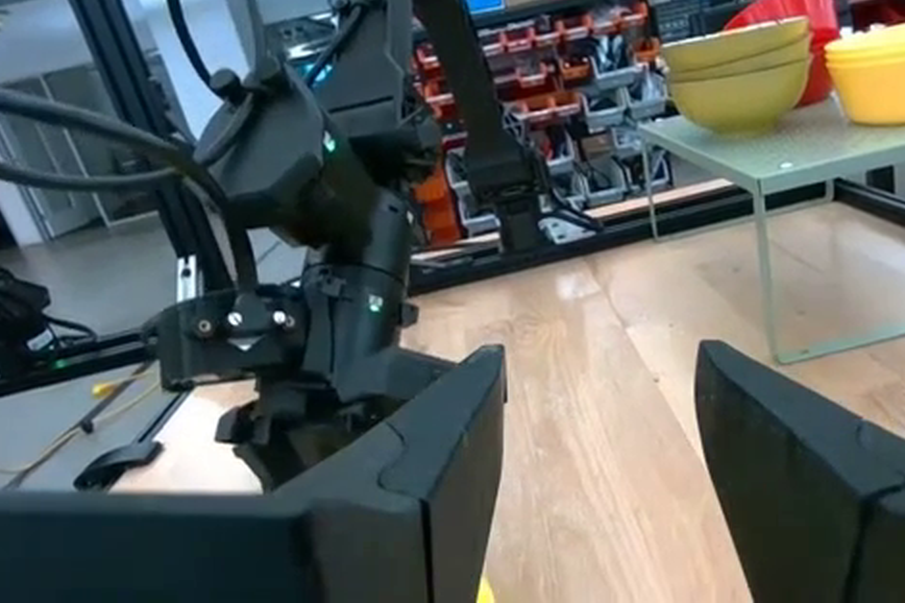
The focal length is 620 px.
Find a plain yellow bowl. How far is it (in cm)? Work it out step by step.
Location: (713, 48)
Endpoints: (664, 61), (807, 28)
Size in the image = √((807 - 664)² + (61 - 28)²) = 147 px
Actual size ≈ 10.5 cm
Distance from the camera = focal length · actual size / size in the image = 620 · 10.5 / 147 = 44.3 cm
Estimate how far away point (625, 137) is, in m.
2.288
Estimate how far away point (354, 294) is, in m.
0.303
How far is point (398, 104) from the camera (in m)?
0.354
